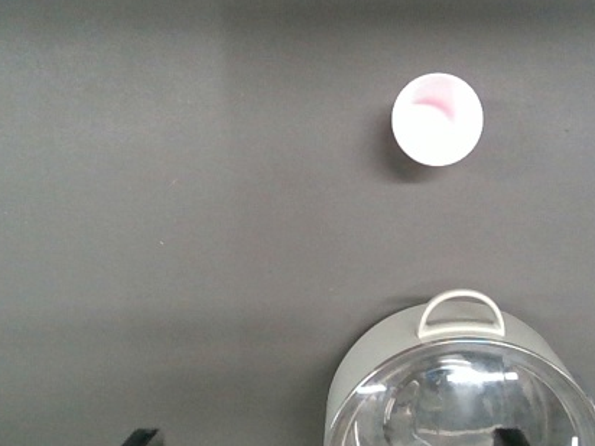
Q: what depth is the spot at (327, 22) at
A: 548 mm
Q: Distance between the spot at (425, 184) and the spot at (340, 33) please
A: 168 mm
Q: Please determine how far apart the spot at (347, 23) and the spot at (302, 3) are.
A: 47 mm
